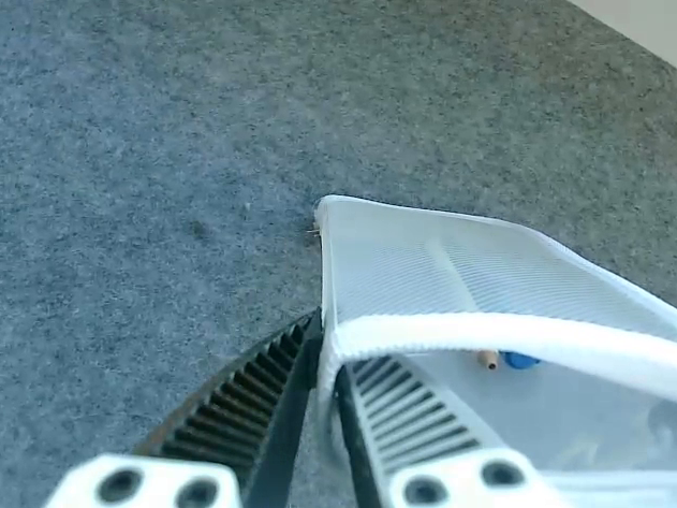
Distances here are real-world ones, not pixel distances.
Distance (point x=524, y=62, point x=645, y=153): 4.4 inches
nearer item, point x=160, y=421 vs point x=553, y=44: Point x=160, y=421
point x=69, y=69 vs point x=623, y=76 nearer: Point x=69, y=69
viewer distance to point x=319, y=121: 12.9 inches
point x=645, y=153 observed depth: 13.9 inches
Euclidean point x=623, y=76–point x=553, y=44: 2.4 inches
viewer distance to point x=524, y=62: 14.7 inches
